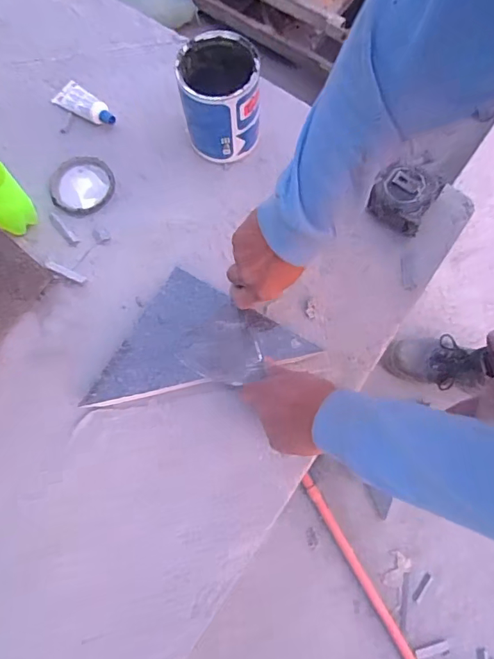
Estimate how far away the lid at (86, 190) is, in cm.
64.2
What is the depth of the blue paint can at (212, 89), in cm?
60.6
